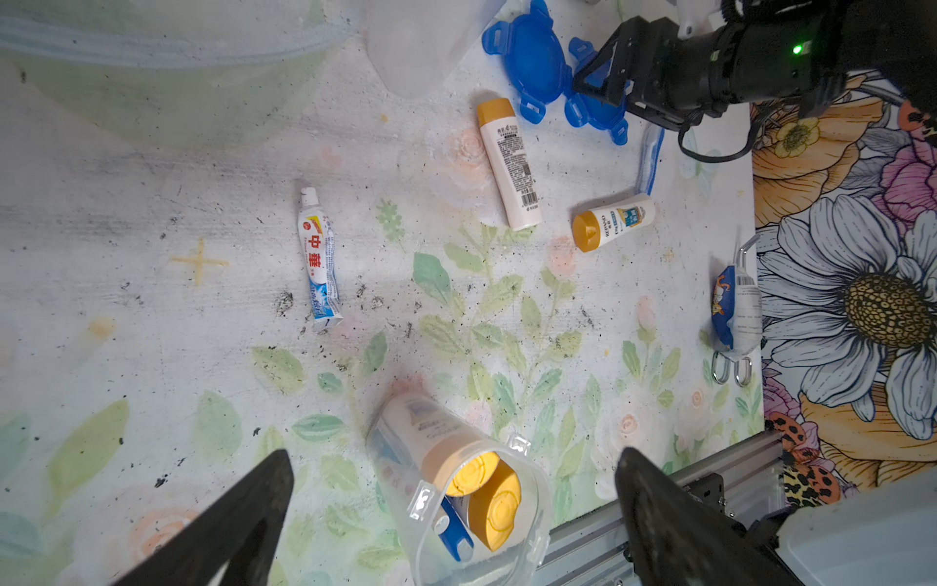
[request] left/right distance from the fingertips to the white-blue tube
[reply] 10.3 cm to the left.
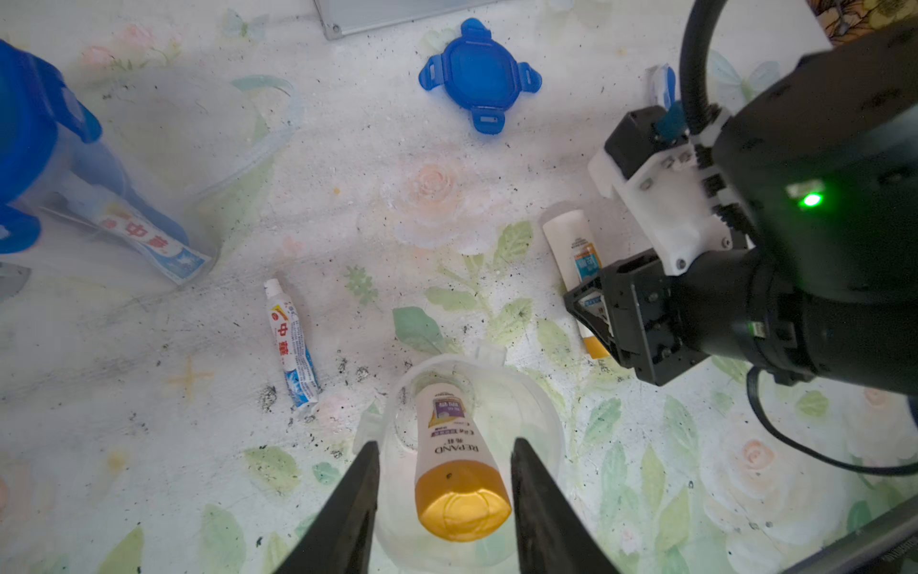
[request] left/right distance from the fingertips to the white-blue tube
[reply] 11.8 cm to the left.
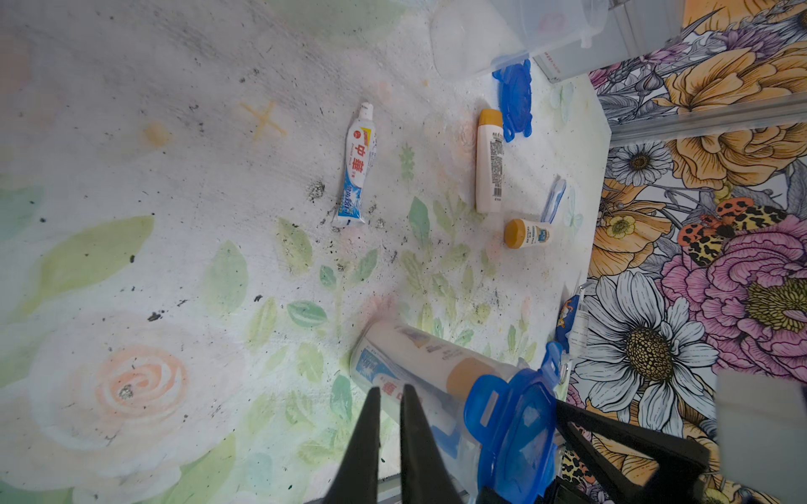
[request] left/right distance from the fingertips to the loose tube
[reply] 3.0 cm to the left.
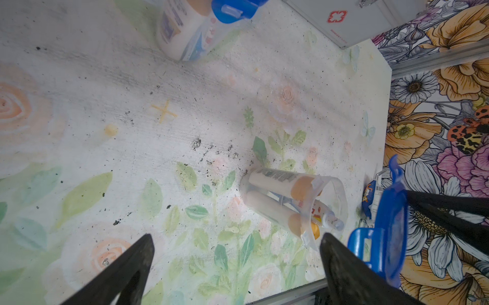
[request] left/right distance from the fingertips to the open cup at 291,200
[reply] 6.6 cm to the right.
